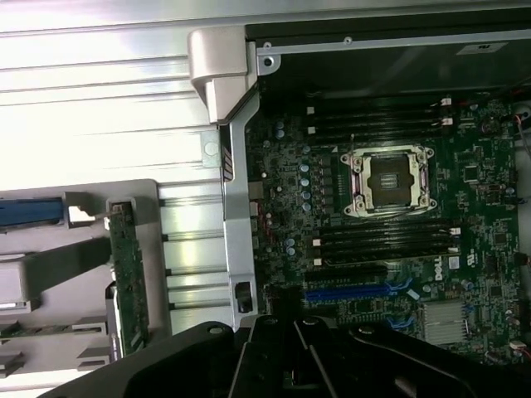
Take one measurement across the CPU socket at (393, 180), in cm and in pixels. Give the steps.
Real span ≈ 8.2 cm
Endpoints: (352, 183), (427, 178)
Apparent span = √((427 − 352)² + (183 − 178)²) = 75 px
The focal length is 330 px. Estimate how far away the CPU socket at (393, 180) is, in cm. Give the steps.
Depth = focal length × real span ÷ apparent span = 330 × 8.2 ÷ 75 = 36.1 cm
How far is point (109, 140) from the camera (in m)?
0.36
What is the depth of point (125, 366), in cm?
8.1
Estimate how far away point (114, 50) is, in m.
0.36
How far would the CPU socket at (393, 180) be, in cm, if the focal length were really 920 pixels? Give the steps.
Depth = focal length × real span ÷ apparent span = 920 × 8.2 ÷ 75 = 100.6 cm
